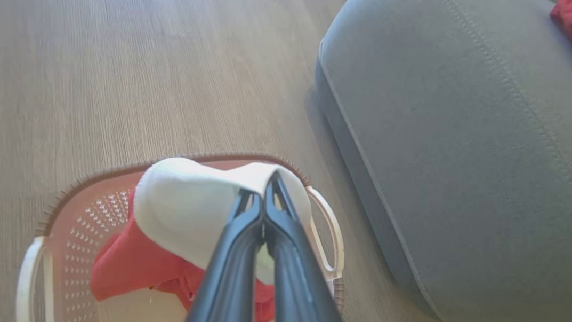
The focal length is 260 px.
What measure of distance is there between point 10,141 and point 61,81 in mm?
127

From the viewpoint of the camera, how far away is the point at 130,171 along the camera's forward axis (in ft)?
0.884

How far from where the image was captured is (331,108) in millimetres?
544

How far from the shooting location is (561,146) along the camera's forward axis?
286mm

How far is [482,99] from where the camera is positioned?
1.054 ft

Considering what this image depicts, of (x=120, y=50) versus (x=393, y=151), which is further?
(x=120, y=50)

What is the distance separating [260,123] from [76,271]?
0.394 m

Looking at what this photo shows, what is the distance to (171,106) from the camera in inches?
19.07

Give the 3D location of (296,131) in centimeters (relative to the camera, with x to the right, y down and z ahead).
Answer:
(2.2, -6.8, 59.3)

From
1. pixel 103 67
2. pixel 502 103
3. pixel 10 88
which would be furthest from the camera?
pixel 103 67

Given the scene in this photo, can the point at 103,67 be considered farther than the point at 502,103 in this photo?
Yes

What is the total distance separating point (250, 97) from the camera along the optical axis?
1.882 feet

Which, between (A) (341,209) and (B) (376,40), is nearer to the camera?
(B) (376,40)

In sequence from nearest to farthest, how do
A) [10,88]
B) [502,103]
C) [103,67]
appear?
[502,103], [10,88], [103,67]

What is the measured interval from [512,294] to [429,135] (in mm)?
211

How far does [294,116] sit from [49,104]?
18.24 inches

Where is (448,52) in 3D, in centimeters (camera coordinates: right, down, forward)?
(21.6, -14.5, 34.5)

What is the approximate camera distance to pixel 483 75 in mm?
322

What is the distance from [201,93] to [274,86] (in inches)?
7.09

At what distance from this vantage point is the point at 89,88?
430 millimetres

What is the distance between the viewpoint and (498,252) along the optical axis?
1.045 ft

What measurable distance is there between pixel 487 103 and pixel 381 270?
14.62 inches

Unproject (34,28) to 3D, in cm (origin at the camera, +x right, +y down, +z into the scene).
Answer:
(-46.7, -24.6, 42.6)
